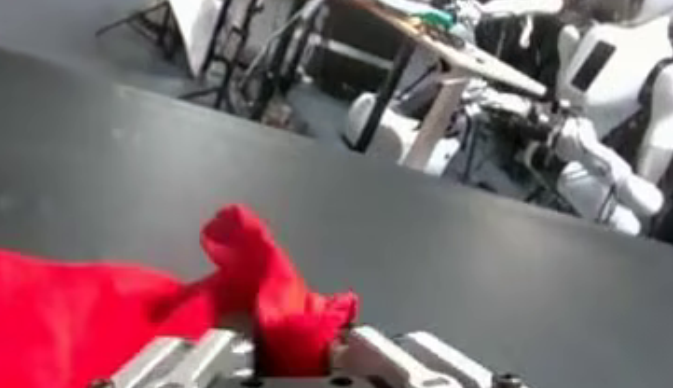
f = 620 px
For the surface at (x=81, y=56) and the surface at (x=515, y=267), whose distance to the camera is larger?

surface at (x=81, y=56)

How far back from the lens is the surface at (x=99, y=114)? [centimeters] Digits only.

47.2

depth from camera for the surface at (x=377, y=308)
[centimeters] Digits only.

41.0

